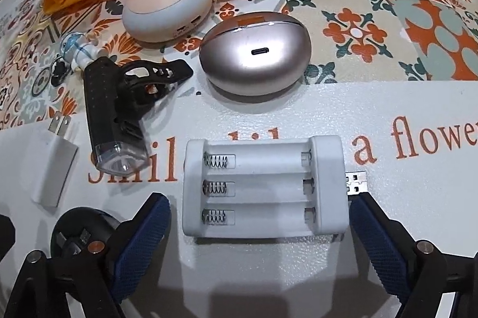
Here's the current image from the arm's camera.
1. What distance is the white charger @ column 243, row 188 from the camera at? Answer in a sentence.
That's 11.5 cm.
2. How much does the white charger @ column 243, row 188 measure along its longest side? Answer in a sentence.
It measures roughly 7.5 cm.
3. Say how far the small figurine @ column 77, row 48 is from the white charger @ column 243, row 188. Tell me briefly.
roughly 16.4 cm
